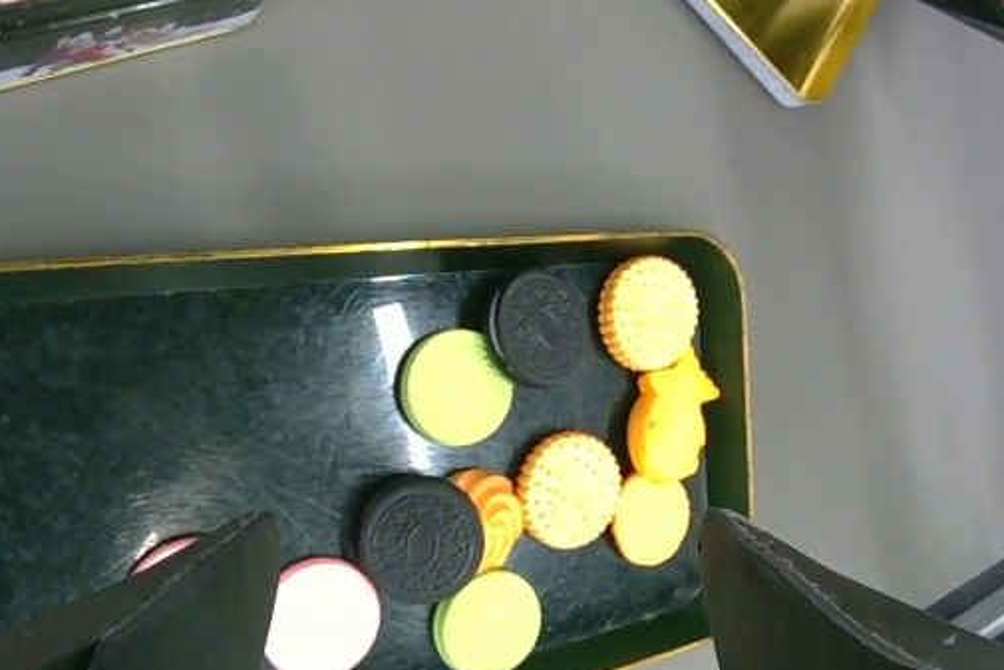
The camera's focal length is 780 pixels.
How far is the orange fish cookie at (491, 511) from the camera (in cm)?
30.9
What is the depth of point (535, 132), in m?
0.314
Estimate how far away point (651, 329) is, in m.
0.329
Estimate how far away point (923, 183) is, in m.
0.419
